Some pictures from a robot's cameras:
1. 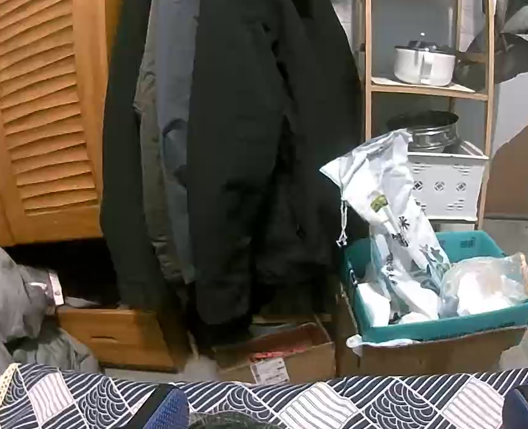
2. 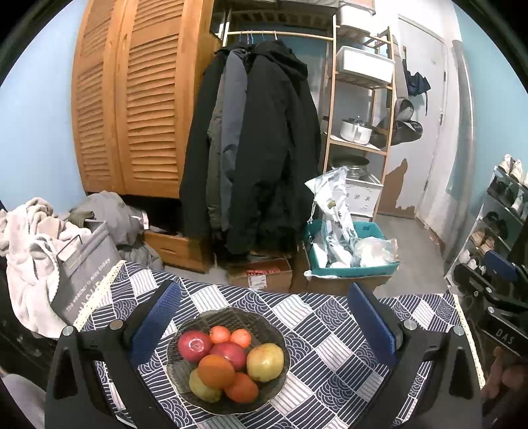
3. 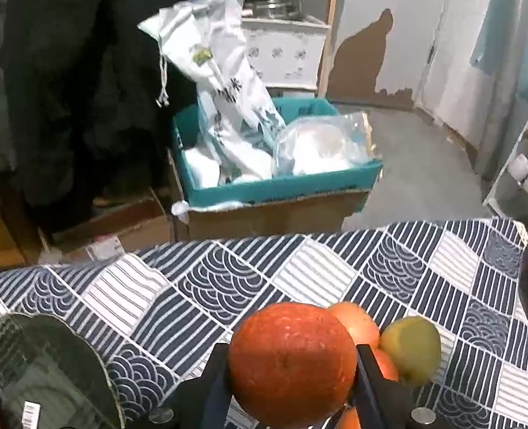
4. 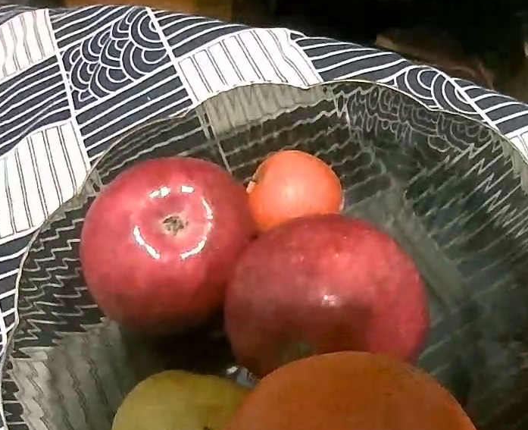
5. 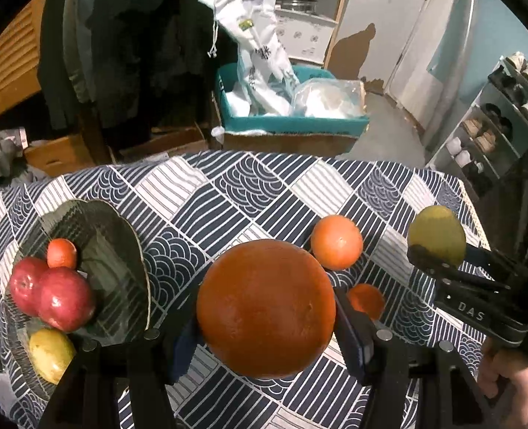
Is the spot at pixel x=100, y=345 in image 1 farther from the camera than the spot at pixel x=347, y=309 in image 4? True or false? true
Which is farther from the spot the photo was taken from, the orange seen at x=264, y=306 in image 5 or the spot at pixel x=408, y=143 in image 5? the spot at pixel x=408, y=143 in image 5
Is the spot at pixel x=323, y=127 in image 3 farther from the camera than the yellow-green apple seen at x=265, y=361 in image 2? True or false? true
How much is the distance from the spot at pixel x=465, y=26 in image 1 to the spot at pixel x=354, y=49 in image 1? 33.3 cm
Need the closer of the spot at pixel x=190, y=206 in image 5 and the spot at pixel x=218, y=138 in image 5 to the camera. the spot at pixel x=190, y=206 in image 5
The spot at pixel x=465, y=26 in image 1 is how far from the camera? 89.2 cm
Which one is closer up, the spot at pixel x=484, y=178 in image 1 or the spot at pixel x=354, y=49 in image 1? the spot at pixel x=484, y=178 in image 1
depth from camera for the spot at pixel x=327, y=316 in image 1 91.4 cm
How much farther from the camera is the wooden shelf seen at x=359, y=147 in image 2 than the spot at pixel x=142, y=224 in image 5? 50.5 cm
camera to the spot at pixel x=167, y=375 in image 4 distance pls 14.0 cm
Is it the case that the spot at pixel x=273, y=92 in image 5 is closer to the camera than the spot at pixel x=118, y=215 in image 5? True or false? false
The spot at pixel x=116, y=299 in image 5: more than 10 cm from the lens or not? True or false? true
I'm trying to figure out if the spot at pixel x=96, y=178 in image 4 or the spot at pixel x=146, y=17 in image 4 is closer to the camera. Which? the spot at pixel x=96, y=178 in image 4
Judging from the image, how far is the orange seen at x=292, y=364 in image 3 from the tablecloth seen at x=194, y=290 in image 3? 25.1 cm
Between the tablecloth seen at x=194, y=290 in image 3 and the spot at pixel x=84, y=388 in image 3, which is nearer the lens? the spot at pixel x=84, y=388 in image 3
